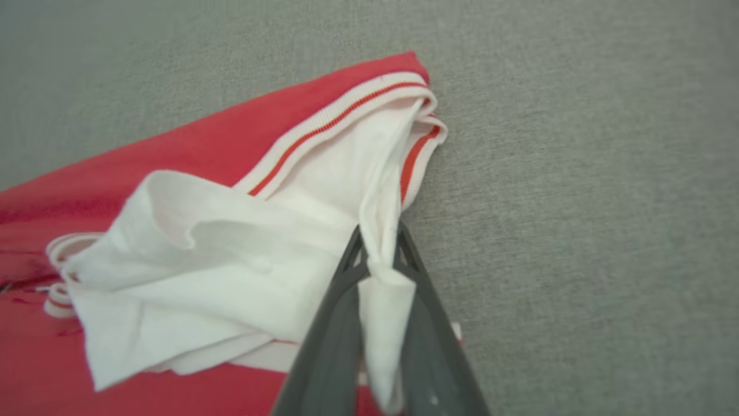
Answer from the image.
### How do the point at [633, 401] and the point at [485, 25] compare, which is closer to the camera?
point at [633, 401]

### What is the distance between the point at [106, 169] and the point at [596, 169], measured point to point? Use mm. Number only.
229

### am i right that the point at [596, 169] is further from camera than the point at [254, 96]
No

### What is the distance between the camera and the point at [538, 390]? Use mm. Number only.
91

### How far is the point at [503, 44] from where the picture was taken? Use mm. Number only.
145

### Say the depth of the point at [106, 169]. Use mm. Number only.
141

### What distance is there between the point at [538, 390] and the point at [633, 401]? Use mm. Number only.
29

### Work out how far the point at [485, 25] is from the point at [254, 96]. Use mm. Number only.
132

